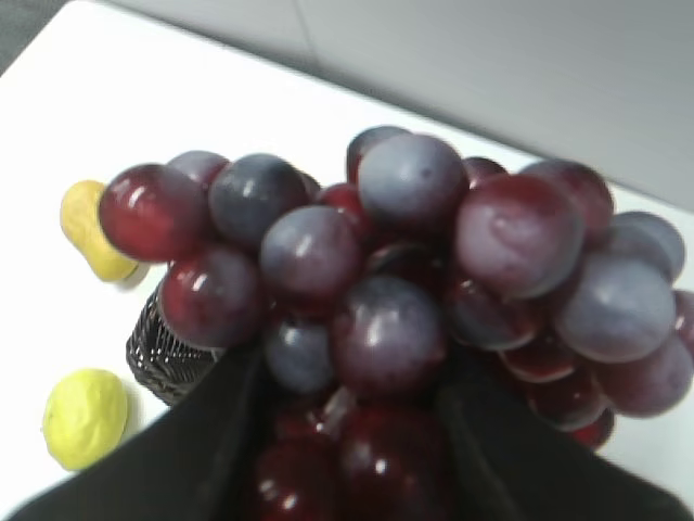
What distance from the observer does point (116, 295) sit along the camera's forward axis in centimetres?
51.8

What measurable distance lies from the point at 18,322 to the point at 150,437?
1.816 feet

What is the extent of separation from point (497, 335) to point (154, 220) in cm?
6.7

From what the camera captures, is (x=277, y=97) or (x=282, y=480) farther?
(x=277, y=97)

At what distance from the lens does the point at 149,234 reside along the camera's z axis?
0.098 metres

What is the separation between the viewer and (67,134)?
0.619 metres

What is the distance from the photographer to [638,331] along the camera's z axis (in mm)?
90

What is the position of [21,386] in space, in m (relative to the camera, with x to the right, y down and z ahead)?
(-0.308, 0.137, 0.504)

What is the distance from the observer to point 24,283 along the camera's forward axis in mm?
550

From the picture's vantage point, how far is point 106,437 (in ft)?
1.399

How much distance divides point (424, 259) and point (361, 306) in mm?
21

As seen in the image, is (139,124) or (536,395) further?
(139,124)

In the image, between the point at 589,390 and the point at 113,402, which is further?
the point at 113,402

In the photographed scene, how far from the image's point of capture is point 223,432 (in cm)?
7.3

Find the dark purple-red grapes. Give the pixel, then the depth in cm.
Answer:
[401,271], 10.3 cm

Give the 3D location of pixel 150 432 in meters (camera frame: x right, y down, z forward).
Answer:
(-0.028, 0.027, 0.074)

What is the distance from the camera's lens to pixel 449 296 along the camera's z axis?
10.3 centimetres

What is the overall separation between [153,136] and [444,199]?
0.554 metres
